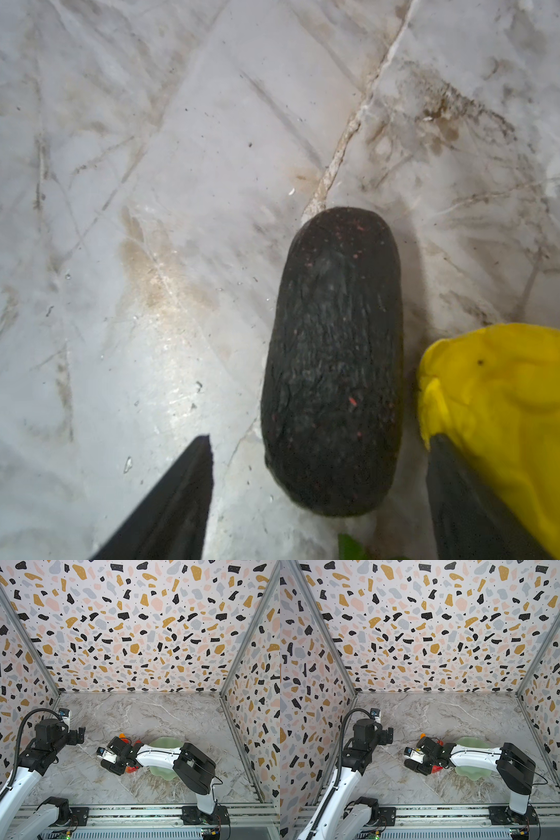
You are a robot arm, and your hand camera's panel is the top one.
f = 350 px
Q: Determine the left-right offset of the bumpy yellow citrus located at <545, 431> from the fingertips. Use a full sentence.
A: The left/right displacement of the bumpy yellow citrus located at <545, 431> relative to the tool tip is 2.1 inches to the right.
